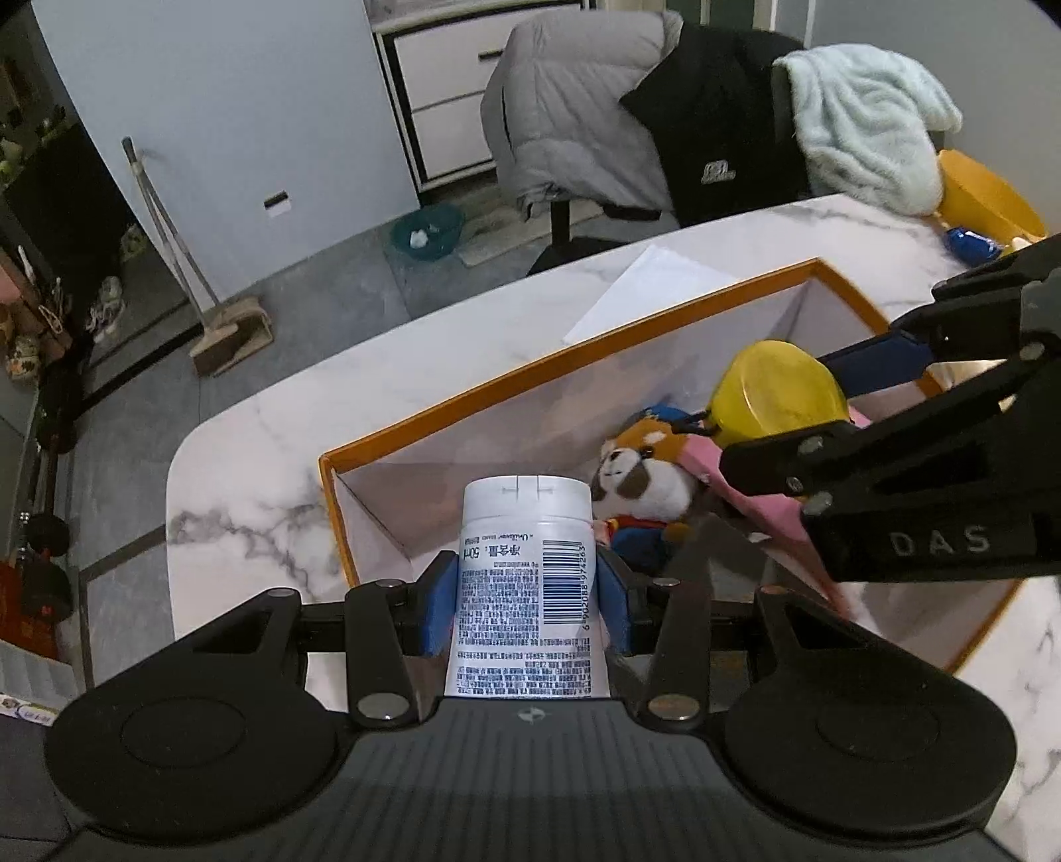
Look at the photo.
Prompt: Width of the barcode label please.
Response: About 0.011 m.

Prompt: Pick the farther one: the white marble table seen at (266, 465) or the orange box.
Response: The white marble table.

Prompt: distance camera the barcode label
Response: About 0.127 m.

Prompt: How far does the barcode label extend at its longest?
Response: About 0.022 m.

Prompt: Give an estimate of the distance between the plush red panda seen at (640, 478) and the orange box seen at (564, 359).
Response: About 0.066 m.

